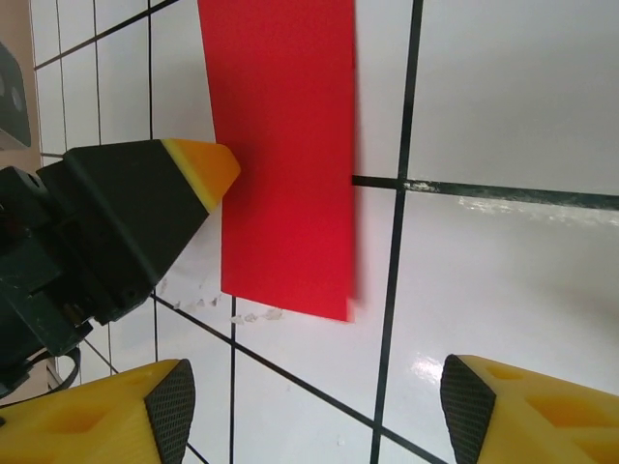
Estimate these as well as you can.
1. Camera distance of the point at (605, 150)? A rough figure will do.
10 centimetres
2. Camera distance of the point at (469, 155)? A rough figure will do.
12 centimetres
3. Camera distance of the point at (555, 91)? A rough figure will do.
10 centimetres
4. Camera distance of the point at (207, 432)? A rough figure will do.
26 centimetres
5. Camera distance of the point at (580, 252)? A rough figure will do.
10 centimetres
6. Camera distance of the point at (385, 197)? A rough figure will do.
14 centimetres
